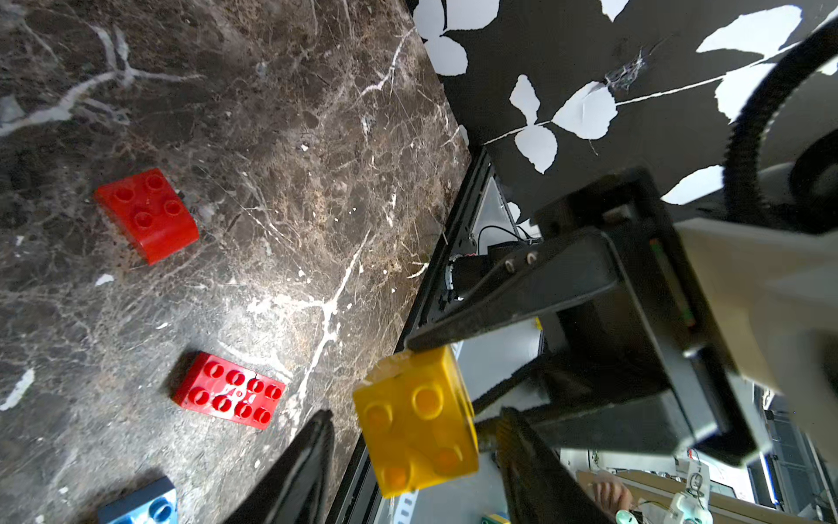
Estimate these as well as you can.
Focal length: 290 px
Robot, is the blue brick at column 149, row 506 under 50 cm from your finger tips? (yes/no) yes
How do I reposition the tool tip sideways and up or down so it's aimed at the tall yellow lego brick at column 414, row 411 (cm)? right by 0.1 / up by 0.9
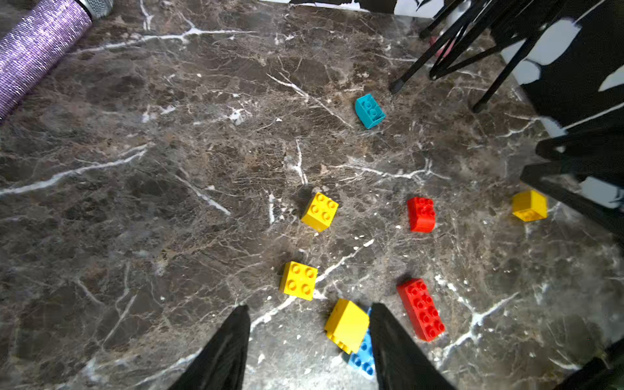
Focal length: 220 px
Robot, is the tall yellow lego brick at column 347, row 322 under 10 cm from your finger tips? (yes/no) no
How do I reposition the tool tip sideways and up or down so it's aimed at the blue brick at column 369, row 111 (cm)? right by 10.7 / up by 3.0
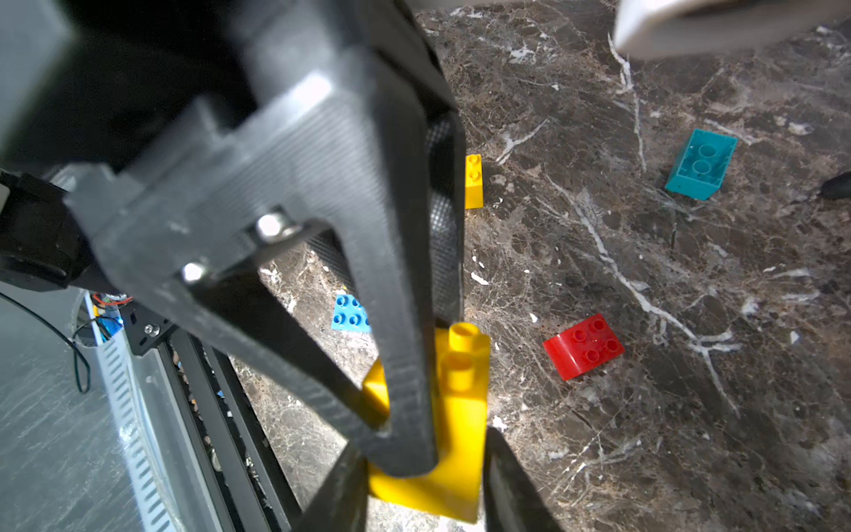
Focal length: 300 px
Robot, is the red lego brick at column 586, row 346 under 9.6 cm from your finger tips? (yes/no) no
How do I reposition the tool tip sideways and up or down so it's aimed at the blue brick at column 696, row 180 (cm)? right by 22.5 / up by 4.2
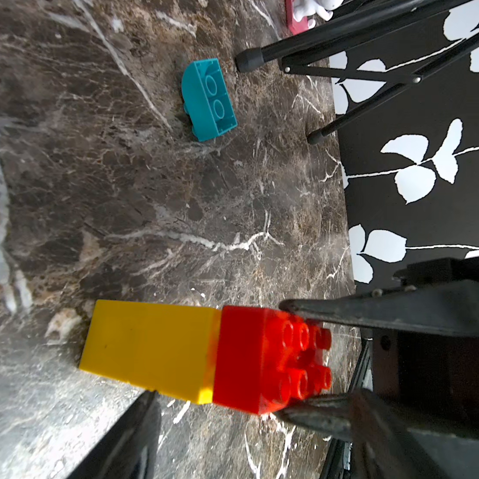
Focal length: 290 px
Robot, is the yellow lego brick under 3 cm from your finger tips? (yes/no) no
